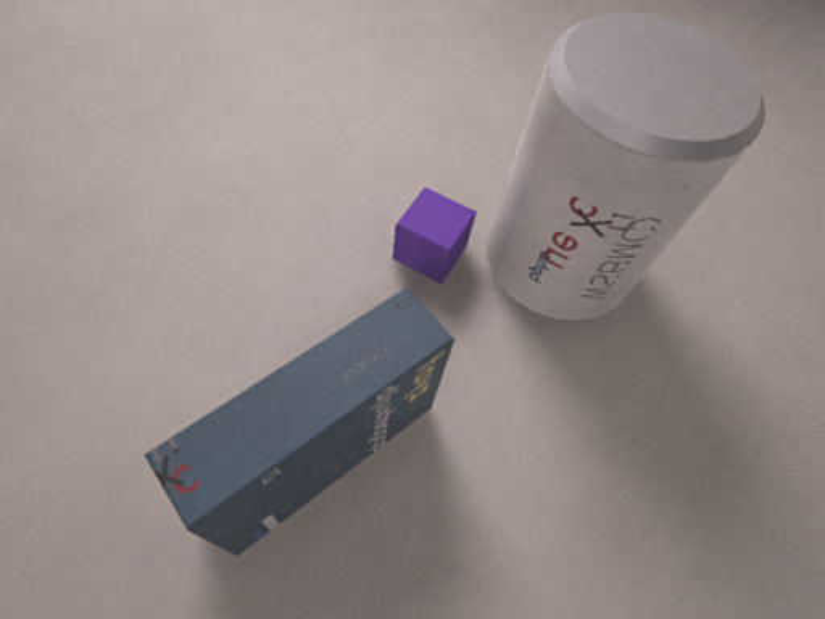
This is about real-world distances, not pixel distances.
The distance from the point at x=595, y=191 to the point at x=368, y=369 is 98 millimeters.
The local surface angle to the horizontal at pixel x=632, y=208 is 90°.
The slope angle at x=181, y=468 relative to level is 0°.
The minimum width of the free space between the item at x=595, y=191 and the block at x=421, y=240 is 9 millimeters.
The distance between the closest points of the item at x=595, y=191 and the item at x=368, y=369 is 65 millimeters.
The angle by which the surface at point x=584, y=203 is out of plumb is 0°.
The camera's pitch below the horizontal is 60°.
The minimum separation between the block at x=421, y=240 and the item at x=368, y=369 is 49 millimeters.
